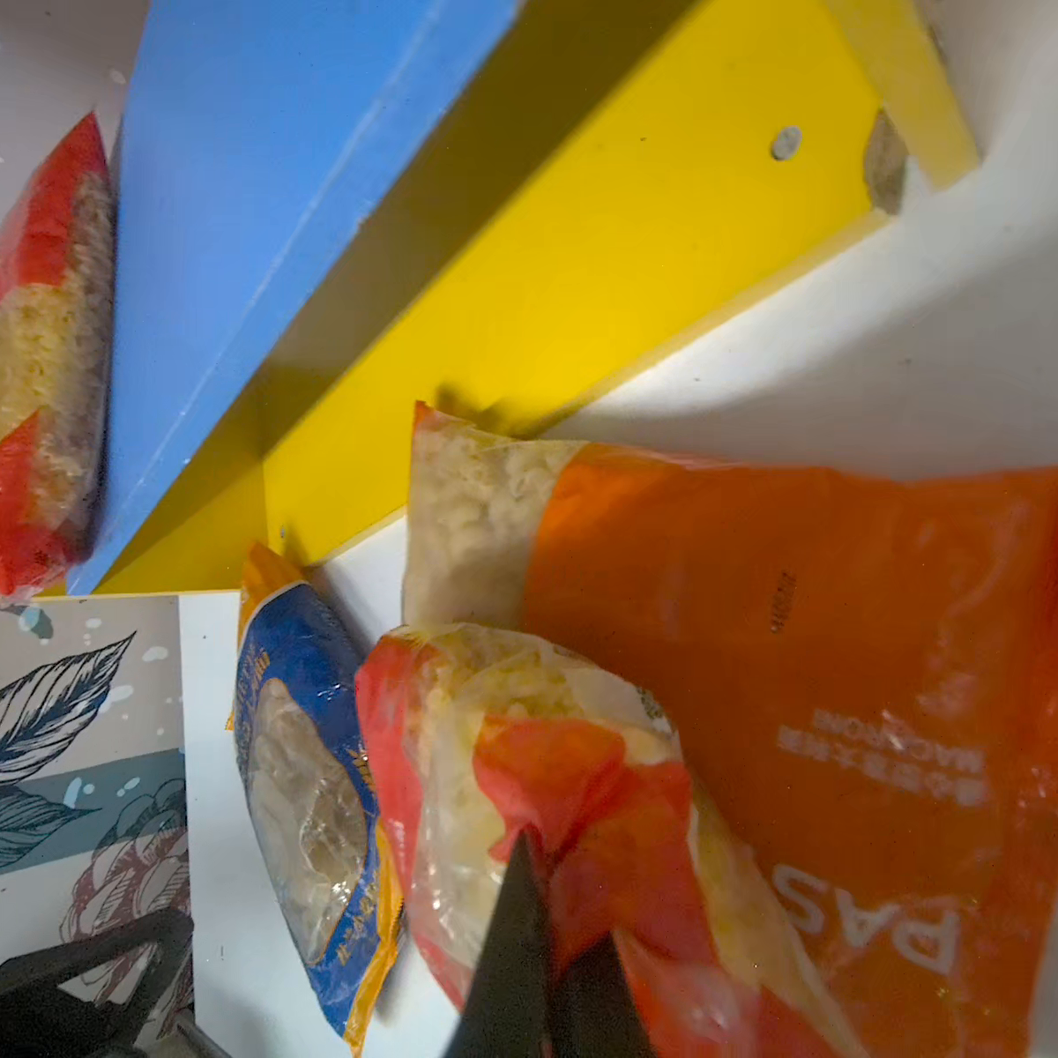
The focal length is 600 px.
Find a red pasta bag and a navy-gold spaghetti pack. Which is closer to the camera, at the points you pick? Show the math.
Red pasta bag: pixel (32, 354), depth: about 28.9 cm
Navy-gold spaghetti pack: pixel (301, 762), depth: about 36.5 cm
Depths: 28.9 < 36.5
Closer: red pasta bag
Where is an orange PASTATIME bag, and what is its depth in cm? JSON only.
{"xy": [848, 626], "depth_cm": 15.3}
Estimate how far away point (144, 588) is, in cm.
42.6
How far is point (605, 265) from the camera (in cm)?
24.5
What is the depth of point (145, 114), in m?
0.268
